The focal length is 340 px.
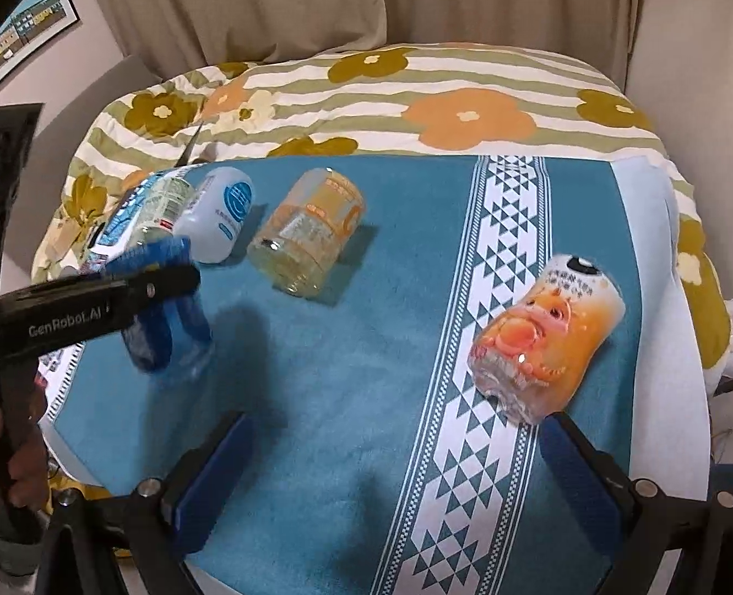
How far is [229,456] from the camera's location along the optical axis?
0.086 metres

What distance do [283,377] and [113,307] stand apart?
0.134 m

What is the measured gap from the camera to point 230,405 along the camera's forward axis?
22.1 cm

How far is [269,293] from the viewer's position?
0.866 ft

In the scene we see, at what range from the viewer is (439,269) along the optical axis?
0.240m

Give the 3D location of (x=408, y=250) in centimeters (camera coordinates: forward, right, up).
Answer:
(25.5, 3.2, 3.6)

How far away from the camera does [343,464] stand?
185 mm

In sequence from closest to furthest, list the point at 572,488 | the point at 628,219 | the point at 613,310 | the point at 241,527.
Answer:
the point at 572,488 → the point at 613,310 → the point at 241,527 → the point at 628,219

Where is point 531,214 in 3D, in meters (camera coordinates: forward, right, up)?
(0.249, 0.134, 0.070)

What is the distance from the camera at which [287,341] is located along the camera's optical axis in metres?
0.237

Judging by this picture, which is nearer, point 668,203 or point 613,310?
point 613,310

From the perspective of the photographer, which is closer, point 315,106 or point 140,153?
point 315,106

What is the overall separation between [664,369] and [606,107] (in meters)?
0.821

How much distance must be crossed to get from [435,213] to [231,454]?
9.33 inches

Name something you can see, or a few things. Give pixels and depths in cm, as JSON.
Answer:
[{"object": "teal cloth", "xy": [394, 329], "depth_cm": 22.4}, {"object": "orange cartoon-printed cup", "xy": [550, 329], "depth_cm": 14.0}]

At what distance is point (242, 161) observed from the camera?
0.398 metres

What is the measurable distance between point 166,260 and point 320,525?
18.4 centimetres

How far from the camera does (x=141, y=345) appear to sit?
169 mm
